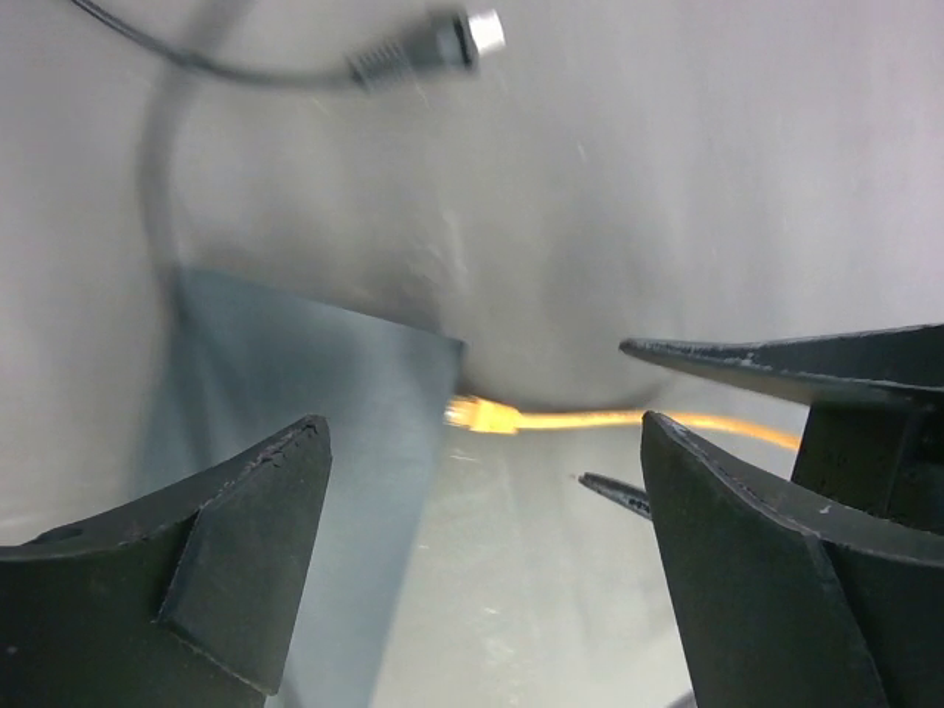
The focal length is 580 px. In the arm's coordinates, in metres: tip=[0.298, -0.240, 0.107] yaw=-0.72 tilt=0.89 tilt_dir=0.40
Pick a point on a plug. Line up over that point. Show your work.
Plug: pixel (453, 37)
Spot straight below the gripper: (381, 384)
Offset right in the image ≈ 0.023 m
Offset up in the image ≈ 0.125 m
Image right, in the arm's axes = (cos(yaw), sin(yaw)) = (cos(-0.72), sin(-0.72)) = (0.752, -0.659)
Image up, in the arm's axes = (-sin(yaw), cos(yaw)) = (0.659, 0.752)
Move = offset right × image right + offset up × image up = 0.023 × (0.752, -0.659) + 0.125 × (0.659, 0.752) = (0.100, 0.079) m
Target = tip + move = (0.298, -0.240) + (0.100, 0.079) = (0.398, -0.161) m
Length of the move = √(0.100² + 0.079²) = 0.127 m
Lined up before the move (within 0.02 m)? 0.127 ≥ 0.02, so no
